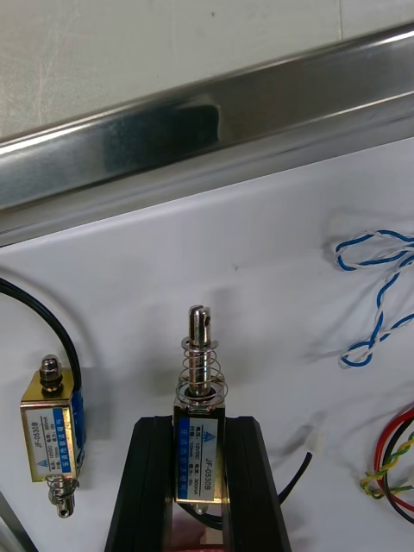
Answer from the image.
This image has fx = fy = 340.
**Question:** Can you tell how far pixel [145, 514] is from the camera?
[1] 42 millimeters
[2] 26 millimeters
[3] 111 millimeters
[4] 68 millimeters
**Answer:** 4

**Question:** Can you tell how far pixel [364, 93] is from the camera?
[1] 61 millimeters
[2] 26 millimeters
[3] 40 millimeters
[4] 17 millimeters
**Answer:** 1

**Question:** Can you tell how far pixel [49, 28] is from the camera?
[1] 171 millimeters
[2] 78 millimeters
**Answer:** 2

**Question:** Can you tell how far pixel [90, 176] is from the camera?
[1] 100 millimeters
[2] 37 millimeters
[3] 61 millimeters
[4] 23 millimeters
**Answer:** 3

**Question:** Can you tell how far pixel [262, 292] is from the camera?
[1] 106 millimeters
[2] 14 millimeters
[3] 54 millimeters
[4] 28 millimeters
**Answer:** 1

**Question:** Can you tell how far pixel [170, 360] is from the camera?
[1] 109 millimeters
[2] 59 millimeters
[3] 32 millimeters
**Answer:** 1

